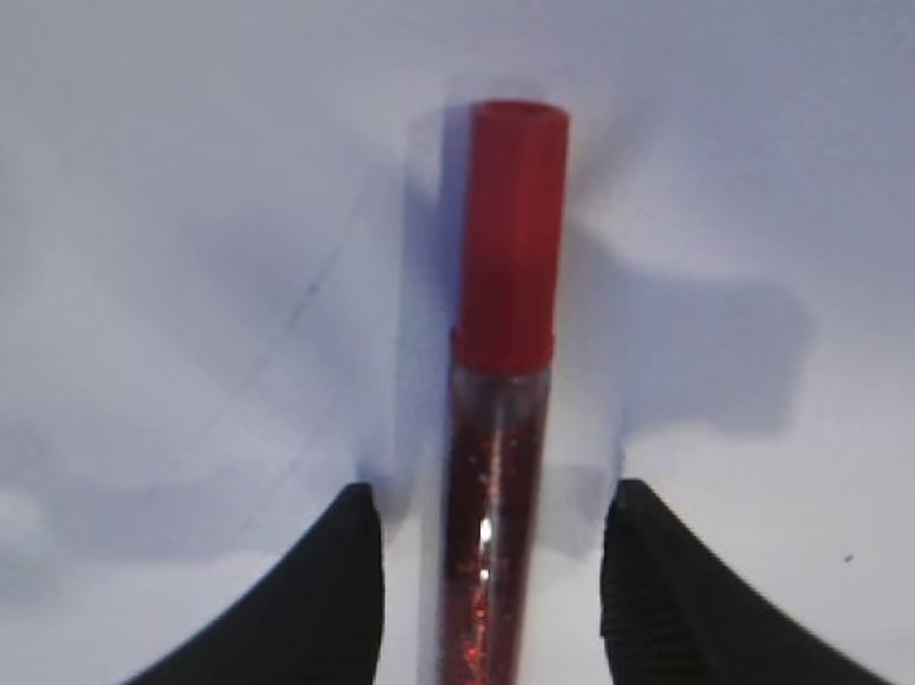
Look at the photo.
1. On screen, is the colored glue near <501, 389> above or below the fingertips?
In the shot, the colored glue near <501, 389> is above the fingertips.
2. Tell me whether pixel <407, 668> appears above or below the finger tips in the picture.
Pixel <407, 668> appears below the finger tips in the picture.
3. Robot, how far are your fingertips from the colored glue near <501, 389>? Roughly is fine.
That's about 26 mm.
